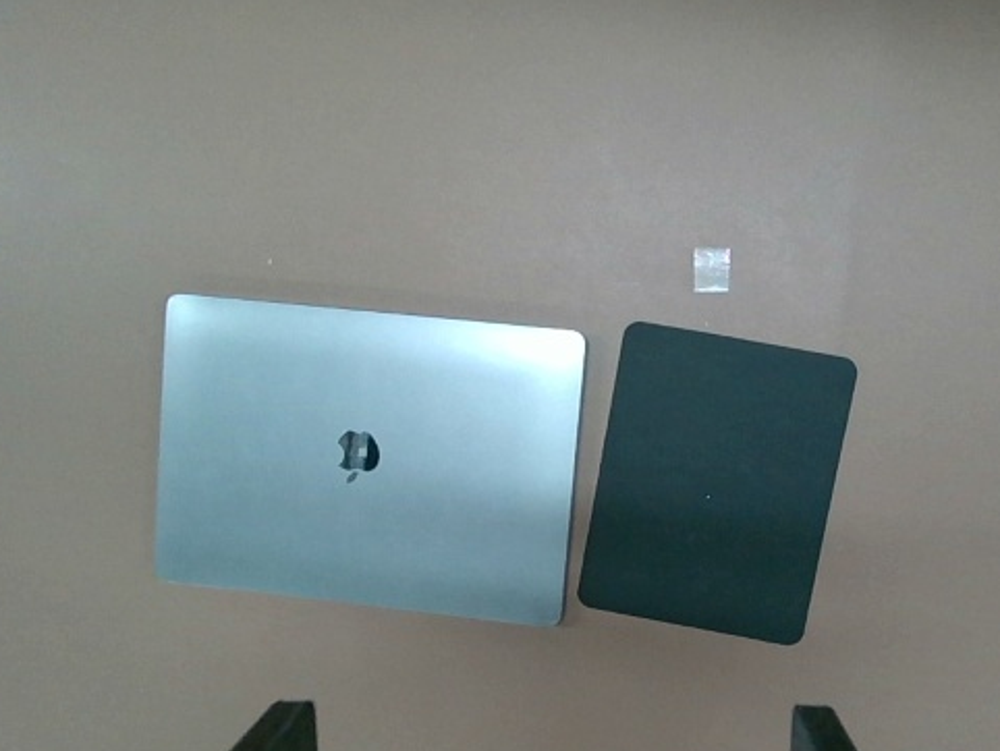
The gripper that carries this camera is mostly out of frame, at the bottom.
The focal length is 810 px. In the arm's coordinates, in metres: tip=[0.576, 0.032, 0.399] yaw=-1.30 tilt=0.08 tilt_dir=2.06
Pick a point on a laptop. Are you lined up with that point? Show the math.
Laptop: at (368, 457)
Going straight down, the gripper lands at: (638, 447)
Offset right in the image: about -0.190 m
Offset up in the image: about -0.004 m
Image right, in the arm's axes = (cos(yaw), sin(yaw)) = (cos(-1.30), sin(-1.30)) = (0.267, -0.964)
Image up, in the arm's axes = (-sin(yaw), cos(yaw)) = (0.964, 0.267)
Move = offset right * image right + offset up * image up = -0.190 * (0.267, -0.964) + (-0.004) * (0.964, 0.267) = (-0.055, 0.182) m
New position = tip + move = (0.576, 0.032) + (-0.055, 0.182) = (0.521, 0.214) m
Length of the move = sqrt((-0.055)^2 + 0.182^2) = 0.190 m
Lined up (within 0.02 m)? 0.190 >= 0.02, so no
